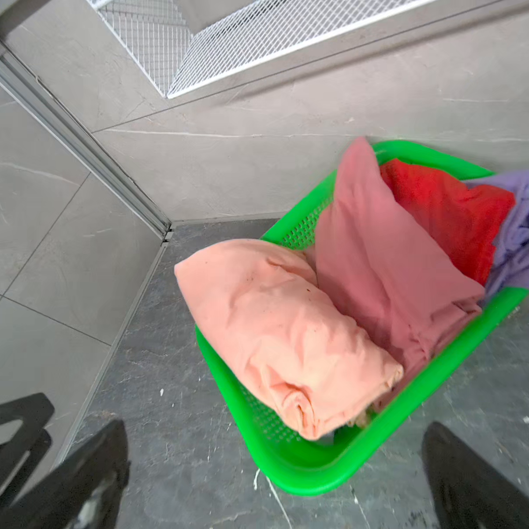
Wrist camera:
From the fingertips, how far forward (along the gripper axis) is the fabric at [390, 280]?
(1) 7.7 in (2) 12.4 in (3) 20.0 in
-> 1
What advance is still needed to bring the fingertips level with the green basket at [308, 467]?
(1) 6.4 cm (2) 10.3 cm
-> 2
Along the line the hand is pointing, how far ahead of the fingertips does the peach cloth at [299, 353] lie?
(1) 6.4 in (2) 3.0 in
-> 1
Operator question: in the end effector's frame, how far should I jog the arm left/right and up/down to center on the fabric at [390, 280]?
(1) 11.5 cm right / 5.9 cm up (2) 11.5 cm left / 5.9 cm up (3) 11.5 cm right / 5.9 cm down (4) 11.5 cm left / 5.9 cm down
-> 3
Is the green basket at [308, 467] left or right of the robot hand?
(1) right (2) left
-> 1
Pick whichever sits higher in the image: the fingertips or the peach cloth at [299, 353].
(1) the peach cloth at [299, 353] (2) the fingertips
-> 1
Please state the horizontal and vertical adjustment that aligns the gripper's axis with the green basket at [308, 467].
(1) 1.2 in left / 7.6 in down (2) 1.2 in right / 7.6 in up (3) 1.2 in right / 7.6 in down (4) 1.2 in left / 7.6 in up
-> 3
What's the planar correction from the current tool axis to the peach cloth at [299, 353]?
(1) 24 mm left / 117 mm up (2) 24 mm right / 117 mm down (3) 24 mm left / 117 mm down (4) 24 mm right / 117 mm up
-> 2
